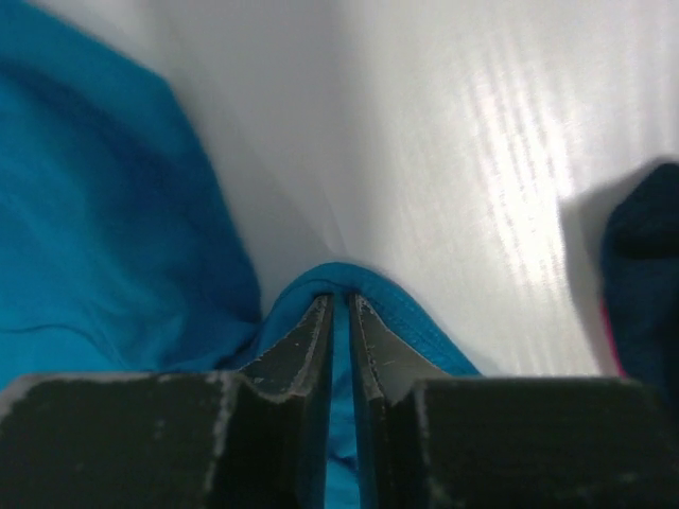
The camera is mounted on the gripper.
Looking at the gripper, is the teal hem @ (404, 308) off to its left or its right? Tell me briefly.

Right, I think.

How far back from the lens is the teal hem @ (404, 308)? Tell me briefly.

Roughly 0.154 meters from the viewpoint.

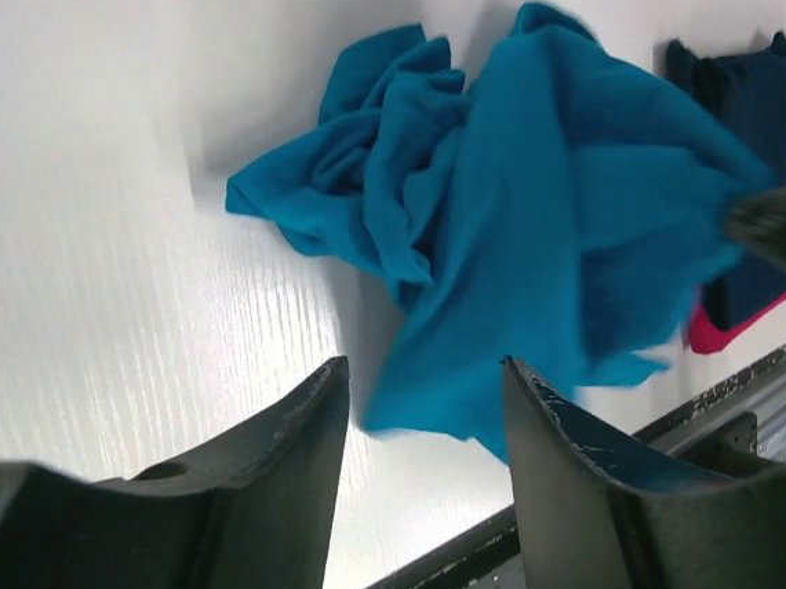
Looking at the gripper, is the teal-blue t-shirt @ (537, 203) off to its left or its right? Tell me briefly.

Right, I think.

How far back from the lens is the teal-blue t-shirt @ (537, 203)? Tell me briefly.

Roughly 0.226 meters from the viewpoint.

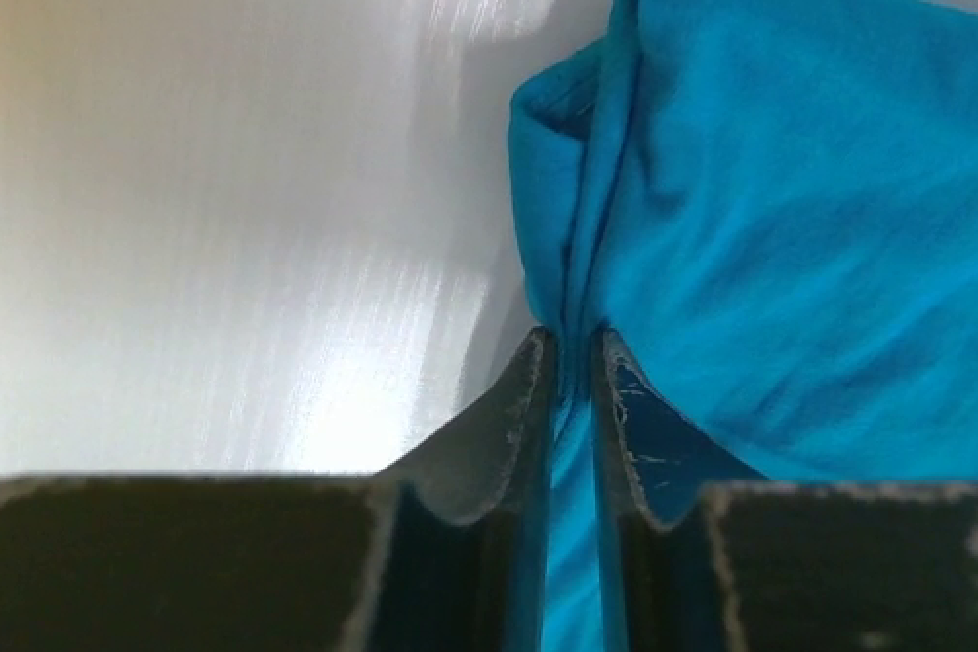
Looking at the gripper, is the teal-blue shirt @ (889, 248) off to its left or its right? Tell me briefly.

Right, I think.

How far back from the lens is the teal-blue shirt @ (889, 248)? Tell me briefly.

Roughly 0.168 meters from the viewpoint.

